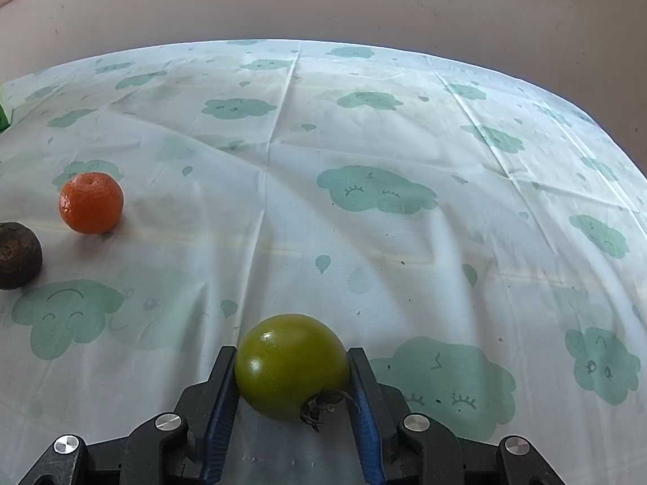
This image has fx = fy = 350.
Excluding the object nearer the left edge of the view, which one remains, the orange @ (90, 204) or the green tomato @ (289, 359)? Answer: The green tomato
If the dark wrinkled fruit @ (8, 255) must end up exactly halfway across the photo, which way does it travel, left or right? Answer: Right
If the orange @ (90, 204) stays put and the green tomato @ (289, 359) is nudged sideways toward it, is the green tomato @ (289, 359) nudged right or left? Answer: Left
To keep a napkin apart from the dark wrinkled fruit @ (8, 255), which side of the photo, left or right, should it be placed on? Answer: Right
